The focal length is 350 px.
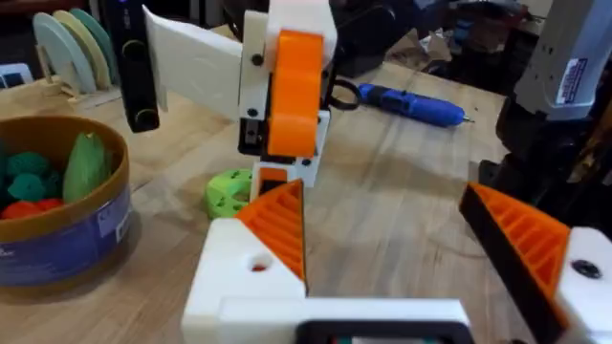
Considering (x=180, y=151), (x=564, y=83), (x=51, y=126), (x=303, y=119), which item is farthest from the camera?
(x=180, y=151)

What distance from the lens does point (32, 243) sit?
0.762 ft

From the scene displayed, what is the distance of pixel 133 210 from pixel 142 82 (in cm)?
14.6

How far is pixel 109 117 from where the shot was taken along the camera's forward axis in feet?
1.670

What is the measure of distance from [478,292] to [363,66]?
0.578 metres

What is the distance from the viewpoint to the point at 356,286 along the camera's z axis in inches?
13.35

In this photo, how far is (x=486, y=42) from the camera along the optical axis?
1813mm

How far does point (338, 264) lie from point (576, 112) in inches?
11.57

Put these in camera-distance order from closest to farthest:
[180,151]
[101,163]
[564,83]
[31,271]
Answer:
[31,271] → [101,163] → [564,83] → [180,151]

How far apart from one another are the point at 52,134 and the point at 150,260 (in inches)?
5.79

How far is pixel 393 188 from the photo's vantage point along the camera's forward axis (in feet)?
1.576

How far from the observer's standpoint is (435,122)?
0.658m

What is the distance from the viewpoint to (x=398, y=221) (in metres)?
0.427

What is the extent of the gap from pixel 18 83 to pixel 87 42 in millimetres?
1056

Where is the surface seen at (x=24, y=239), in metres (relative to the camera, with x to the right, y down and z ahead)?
(-0.182, 0.042, 0.227)

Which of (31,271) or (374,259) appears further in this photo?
(374,259)

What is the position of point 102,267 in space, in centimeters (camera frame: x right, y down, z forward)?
(-17.0, 7.8, 29.5)

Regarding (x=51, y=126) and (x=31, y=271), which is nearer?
(x=31, y=271)

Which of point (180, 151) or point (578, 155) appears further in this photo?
point (180, 151)

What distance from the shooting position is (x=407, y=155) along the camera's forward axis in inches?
22.03

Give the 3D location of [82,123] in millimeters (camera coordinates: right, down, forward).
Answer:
(-202, -47, 319)

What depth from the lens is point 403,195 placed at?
0.470 metres

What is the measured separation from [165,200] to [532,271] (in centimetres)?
35.9
